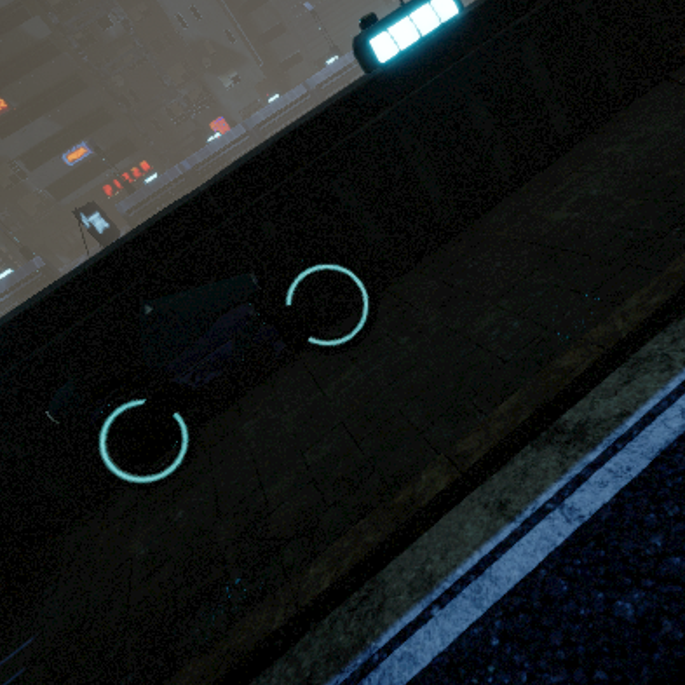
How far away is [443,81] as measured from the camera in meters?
5.95

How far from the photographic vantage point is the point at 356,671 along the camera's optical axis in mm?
2855

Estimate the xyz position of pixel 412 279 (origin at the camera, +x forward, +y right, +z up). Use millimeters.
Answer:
(6286, 821, 723)

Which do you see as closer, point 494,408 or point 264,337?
point 494,408

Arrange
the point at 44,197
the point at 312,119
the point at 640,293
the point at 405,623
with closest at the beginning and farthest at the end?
the point at 405,623 < the point at 640,293 < the point at 312,119 < the point at 44,197

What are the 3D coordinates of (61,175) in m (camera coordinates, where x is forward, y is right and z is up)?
(50.78, -23.73, 14.51)

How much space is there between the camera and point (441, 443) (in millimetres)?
3794

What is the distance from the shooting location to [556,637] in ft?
7.75

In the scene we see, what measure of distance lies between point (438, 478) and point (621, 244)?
8.30 feet

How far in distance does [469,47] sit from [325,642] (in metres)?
5.97

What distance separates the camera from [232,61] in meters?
54.1

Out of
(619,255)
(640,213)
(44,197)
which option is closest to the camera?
(619,255)

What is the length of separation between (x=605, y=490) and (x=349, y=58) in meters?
49.1

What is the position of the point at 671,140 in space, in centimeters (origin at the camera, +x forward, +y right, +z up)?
(528, 339, 208)

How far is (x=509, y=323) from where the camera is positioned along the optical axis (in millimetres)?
4437

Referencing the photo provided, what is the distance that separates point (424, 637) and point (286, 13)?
59.7 metres

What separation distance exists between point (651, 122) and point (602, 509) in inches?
203

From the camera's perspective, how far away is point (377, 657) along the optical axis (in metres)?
2.84

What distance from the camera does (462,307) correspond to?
510 centimetres

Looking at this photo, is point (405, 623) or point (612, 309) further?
point (612, 309)

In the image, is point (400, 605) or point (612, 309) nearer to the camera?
point (400, 605)

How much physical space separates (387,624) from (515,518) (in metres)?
0.86

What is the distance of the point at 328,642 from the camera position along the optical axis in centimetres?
311
